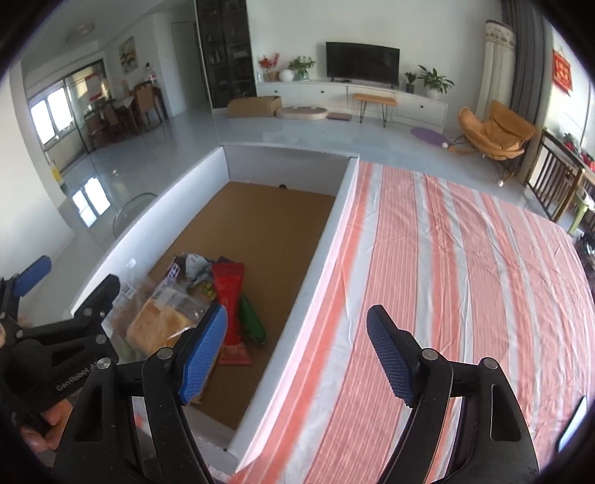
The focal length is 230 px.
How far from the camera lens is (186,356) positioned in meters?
0.075

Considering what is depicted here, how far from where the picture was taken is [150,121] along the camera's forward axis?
2874mm

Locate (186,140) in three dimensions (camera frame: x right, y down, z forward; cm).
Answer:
(-130.0, -127.6, 233.8)

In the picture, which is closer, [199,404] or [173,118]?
[199,404]

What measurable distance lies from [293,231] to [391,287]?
0.192m

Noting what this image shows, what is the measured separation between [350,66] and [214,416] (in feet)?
9.880

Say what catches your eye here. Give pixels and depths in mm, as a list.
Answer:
- bread (160, 324): 239 mm
- box floor (260, 223): 422 mm
- red packet (229, 294): 280 mm
- green packet (251, 320): 280 mm

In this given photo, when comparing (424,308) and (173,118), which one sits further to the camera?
(173,118)

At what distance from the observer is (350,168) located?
35.6 cm

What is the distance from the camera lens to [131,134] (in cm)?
280.7

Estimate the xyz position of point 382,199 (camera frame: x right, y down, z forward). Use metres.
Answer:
(0.188, -0.100, 0.458)

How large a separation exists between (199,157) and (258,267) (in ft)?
6.591

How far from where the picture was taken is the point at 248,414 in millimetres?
143

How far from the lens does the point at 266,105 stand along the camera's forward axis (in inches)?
91.81

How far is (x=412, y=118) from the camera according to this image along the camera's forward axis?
2.071 m

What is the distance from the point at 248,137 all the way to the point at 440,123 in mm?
2164

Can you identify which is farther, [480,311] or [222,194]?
[222,194]

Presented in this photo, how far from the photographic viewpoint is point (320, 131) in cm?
204.4
